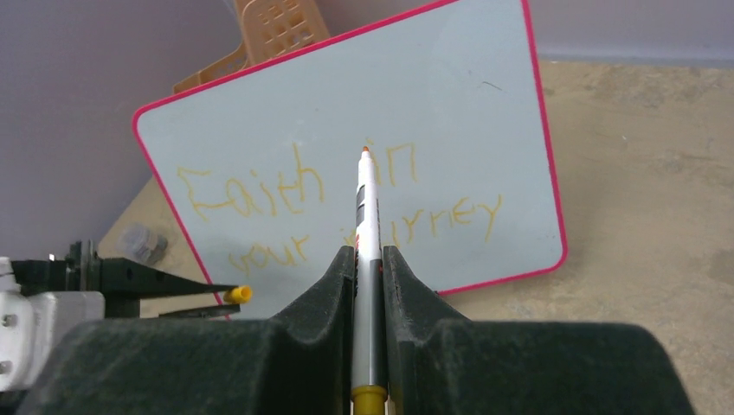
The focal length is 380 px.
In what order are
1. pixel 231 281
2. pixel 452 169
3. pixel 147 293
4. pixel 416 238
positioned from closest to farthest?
pixel 147 293, pixel 452 169, pixel 416 238, pixel 231 281

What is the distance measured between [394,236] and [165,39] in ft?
2.298

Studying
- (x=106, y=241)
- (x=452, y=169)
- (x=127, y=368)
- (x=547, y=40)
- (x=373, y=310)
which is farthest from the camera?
(x=106, y=241)

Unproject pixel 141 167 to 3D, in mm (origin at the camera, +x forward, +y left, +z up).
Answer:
(793, 494, 99)

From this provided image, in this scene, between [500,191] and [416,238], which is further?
[416,238]

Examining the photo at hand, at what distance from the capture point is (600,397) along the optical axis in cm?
3.0

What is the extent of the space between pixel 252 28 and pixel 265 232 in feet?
0.804

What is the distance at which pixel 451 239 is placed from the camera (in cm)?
41.7

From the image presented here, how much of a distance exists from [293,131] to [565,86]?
17.09 inches

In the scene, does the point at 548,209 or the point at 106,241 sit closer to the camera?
the point at 548,209

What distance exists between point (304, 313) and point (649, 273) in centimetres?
45.9

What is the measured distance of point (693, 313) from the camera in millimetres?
378

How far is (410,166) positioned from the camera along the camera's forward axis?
39.2 cm

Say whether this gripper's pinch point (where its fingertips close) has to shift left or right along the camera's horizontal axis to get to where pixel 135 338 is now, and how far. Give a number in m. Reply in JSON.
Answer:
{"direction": "left", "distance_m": 0.020}

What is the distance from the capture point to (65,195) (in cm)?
68.7

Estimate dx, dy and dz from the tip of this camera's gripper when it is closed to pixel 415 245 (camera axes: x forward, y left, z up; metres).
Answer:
(0.274, -0.048, -0.020)

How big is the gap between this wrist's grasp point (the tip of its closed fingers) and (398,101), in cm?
25.5

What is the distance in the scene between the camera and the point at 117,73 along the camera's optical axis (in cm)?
71.5

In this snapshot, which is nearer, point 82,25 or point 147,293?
point 147,293

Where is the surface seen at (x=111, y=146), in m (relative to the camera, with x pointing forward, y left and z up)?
(0.735, 0.518, 0.133)

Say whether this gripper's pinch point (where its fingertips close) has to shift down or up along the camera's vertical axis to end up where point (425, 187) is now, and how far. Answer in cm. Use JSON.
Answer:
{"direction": "up", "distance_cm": 4.3}

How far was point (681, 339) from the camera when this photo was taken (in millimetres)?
370

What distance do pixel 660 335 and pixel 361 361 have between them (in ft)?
1.360

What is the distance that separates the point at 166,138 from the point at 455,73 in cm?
31.1

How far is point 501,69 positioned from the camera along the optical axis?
1.152ft

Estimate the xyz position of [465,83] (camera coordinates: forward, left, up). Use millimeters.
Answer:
(358, -87, 125)

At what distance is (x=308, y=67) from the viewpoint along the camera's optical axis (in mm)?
366
